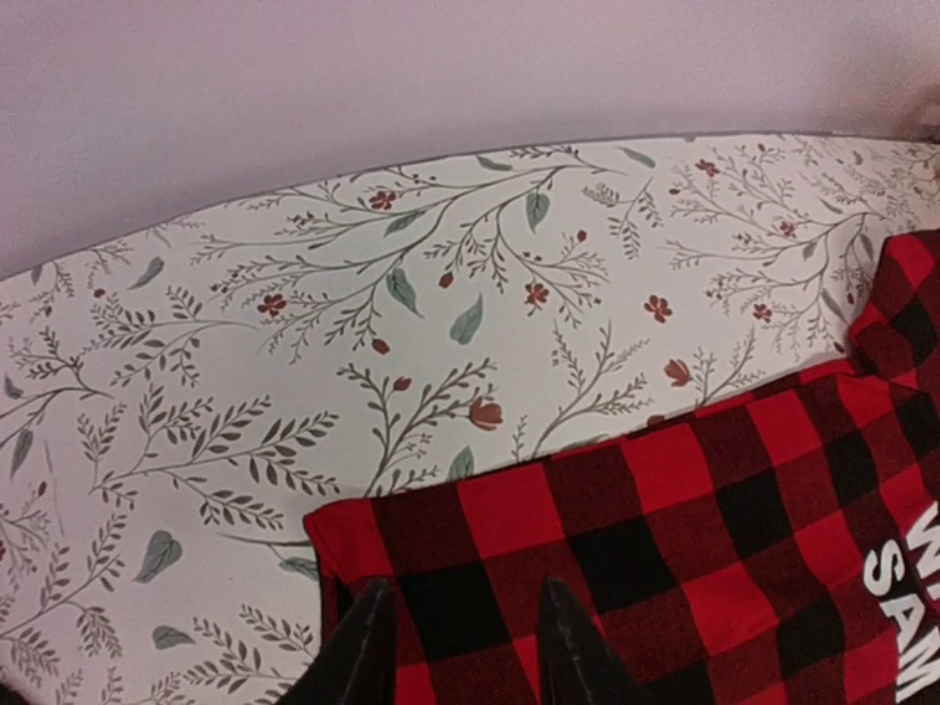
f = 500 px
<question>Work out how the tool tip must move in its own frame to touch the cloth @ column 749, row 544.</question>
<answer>The gripper should go 13.8 cm right, 8.8 cm down and 8.1 cm forward.</answer>
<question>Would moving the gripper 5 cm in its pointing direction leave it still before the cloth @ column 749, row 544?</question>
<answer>Yes.</answer>
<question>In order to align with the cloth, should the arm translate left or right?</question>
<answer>Right, that's it.</answer>
